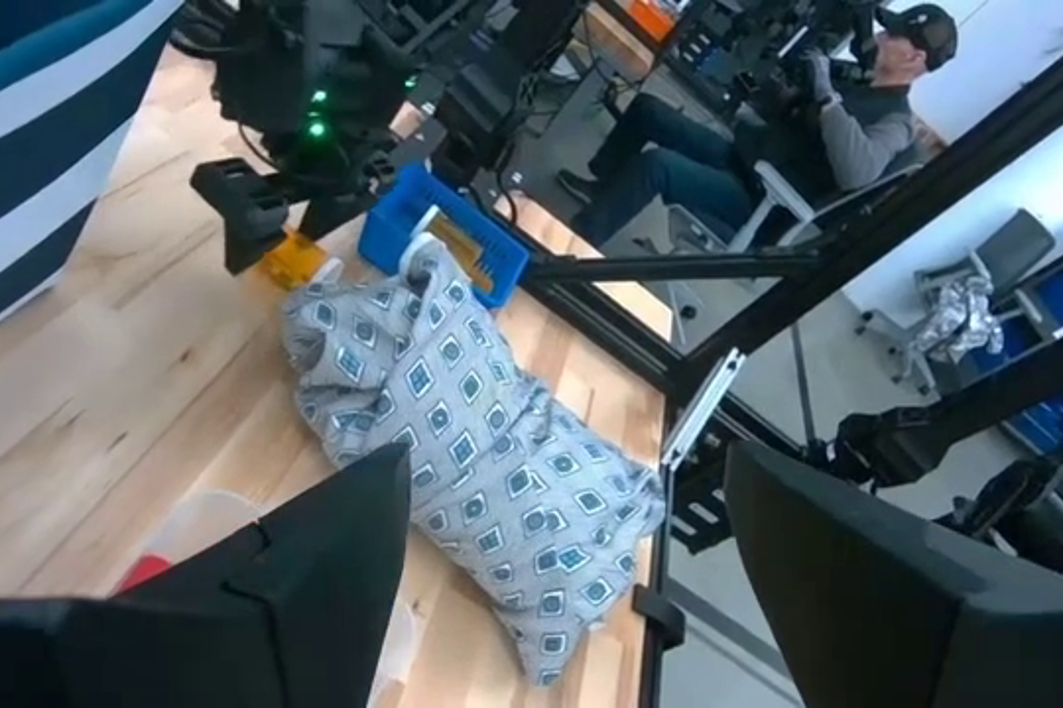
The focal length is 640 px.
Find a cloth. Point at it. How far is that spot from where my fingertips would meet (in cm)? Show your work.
Where the fingertips would meet: at (578, 472), depth ≈ 11.0 cm
Cloth: at (959, 327), depth ≈ 450.3 cm
Forward = object depth - fingertip depth = 450.3 - 11.0 = 439.3 cm
Right of the fingertips ≈ 312.7 cm
Down from the fingertips ≈ -25.6 cm
Total distance = √(forward² + right² + down²) = √(439.3² + 312.7² + (-25.6)²) = 539.8 cm
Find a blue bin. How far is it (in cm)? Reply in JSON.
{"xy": [422, 193], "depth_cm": 65.7}
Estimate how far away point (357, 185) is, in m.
0.457
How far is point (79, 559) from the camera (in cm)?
33.8
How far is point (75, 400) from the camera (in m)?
0.383
